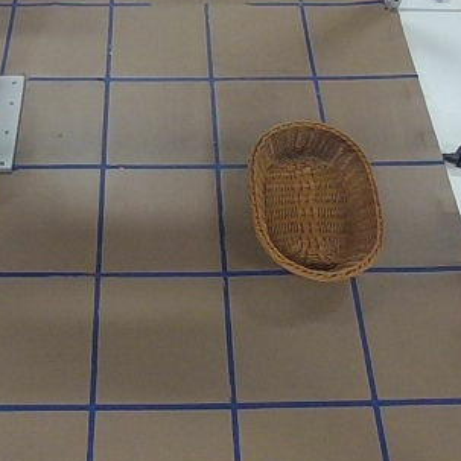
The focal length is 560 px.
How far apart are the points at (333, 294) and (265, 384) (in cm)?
21.4
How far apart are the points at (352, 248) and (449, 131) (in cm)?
48.2
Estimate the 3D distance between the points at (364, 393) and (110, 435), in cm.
43.7
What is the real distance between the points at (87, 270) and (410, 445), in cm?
62.7
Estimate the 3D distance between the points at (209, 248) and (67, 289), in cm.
28.3
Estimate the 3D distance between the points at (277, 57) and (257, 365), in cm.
72.9
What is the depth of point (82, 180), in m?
1.169
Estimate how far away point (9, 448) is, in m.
0.915
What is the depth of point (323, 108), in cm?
125.6
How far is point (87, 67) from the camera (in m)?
1.322
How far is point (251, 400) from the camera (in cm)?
95.2
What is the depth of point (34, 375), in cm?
97.6
